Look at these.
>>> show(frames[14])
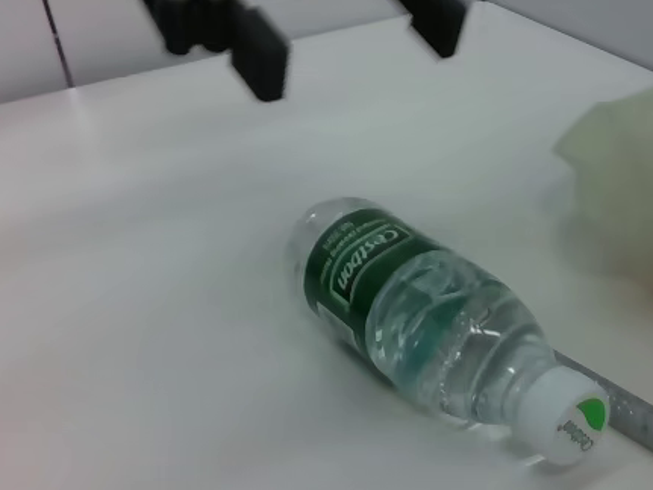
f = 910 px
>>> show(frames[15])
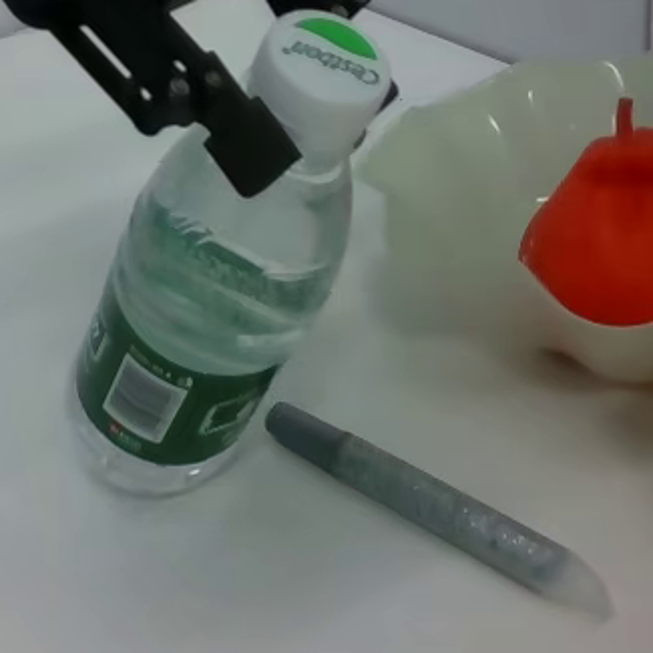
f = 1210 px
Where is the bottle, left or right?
left

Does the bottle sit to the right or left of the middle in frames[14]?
right

